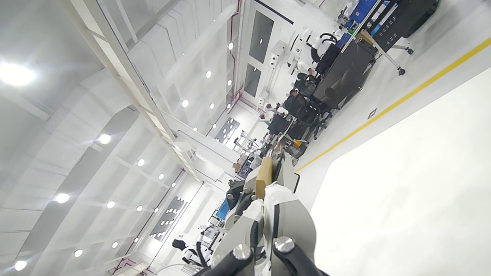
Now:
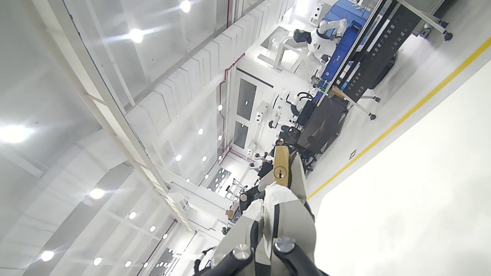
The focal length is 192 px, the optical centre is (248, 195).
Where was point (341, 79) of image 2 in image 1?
[372, 21]
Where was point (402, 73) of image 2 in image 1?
[443, 24]
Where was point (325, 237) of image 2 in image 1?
[326, 203]
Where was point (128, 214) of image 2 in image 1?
[137, 161]
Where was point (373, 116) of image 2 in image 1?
[402, 71]
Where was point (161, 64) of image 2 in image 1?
out of view
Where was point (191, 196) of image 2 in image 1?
[198, 146]
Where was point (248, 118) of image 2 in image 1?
[261, 60]
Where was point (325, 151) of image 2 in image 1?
[342, 107]
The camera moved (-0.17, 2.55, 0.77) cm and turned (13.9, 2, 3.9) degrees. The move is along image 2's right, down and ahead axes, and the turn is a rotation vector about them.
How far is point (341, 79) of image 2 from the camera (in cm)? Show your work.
Same point in image 1: (372, 21)
Lens distortion: too large to triangulate
Estimated depth ≈ 263.9 cm
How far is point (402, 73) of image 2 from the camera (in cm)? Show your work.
Same point in image 1: (443, 24)
Lens distortion: too large to triangulate
Estimated depth ≈ 235.0 cm
